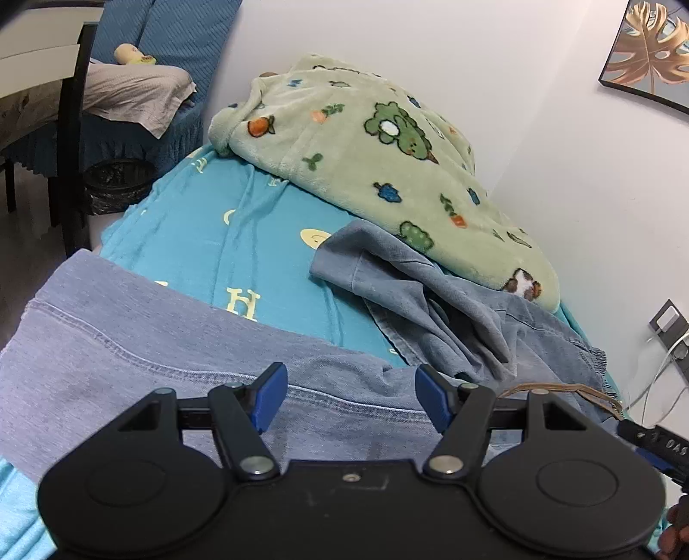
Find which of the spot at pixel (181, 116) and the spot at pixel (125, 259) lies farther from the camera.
The spot at pixel (181, 116).
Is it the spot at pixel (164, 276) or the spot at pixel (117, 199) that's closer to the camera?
The spot at pixel (164, 276).
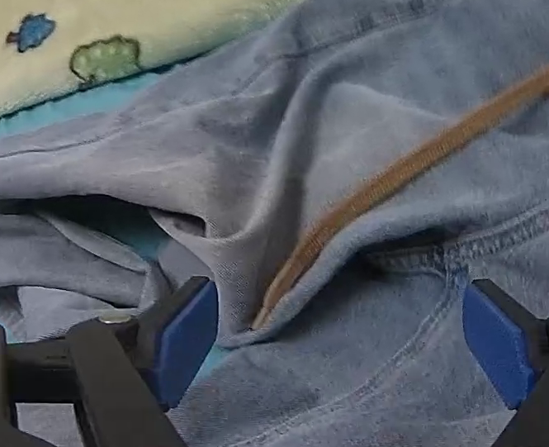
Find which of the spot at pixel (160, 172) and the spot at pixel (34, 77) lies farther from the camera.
The spot at pixel (34, 77).
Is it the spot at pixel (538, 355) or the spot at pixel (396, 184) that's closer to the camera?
The spot at pixel (538, 355).
